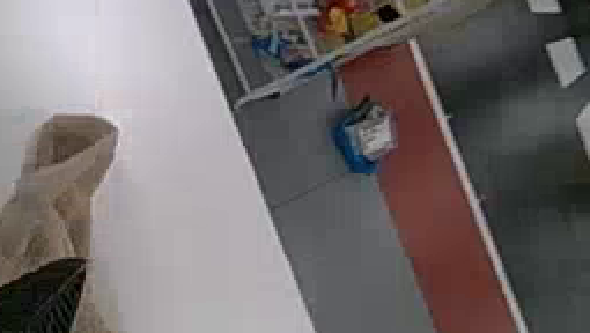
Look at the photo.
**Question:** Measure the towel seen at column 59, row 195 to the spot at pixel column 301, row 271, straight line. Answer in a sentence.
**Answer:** In the real scene, the towel seen at column 59, row 195 and the spot at pixel column 301, row 271 are separated by 1.42m, point to point.

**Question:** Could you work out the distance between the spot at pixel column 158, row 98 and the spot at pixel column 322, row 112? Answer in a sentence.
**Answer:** The spot at pixel column 322, row 112 lies at a distance from the spot at pixel column 158, row 98 of about 1.61m.

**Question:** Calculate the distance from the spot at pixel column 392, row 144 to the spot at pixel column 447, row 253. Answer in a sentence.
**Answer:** A string stretched from the spot at pixel column 392, row 144 to the spot at pixel column 447, row 253 would measure 0.73m.

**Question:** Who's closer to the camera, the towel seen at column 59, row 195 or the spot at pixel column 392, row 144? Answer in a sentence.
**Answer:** Looking at the towel seen at column 59, row 195 and the spot at pixel column 392, row 144, the camera sits closer to the towel seen at column 59, row 195.

